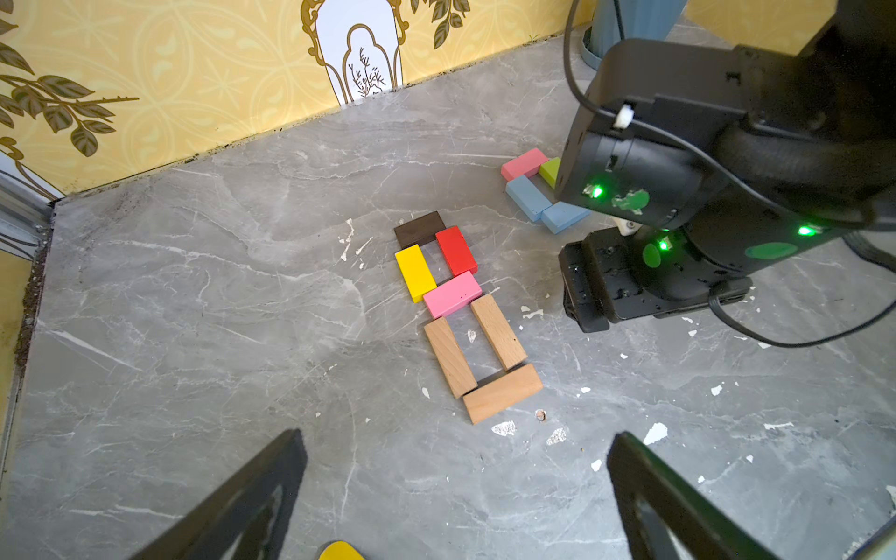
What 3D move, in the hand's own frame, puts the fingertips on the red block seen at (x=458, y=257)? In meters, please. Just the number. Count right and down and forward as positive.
[0.010, 0.064, 0.268]
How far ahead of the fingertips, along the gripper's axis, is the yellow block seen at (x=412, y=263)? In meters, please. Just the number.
0.264
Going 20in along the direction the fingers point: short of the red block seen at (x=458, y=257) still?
Nope.
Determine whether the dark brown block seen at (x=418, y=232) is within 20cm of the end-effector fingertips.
Nope.
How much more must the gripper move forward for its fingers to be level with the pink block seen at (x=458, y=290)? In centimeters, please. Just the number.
23.4
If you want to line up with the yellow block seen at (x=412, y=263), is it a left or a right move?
left
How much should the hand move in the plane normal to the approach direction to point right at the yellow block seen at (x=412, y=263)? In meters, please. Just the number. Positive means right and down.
[-0.044, 0.069]
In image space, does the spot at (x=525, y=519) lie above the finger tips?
Nope.
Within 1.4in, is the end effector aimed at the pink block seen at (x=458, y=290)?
Nope.
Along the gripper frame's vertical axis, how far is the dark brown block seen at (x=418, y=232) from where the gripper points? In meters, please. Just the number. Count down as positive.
0.046
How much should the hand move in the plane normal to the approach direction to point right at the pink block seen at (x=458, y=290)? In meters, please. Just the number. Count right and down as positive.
[0.009, 0.085]
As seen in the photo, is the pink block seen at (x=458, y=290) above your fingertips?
Yep.
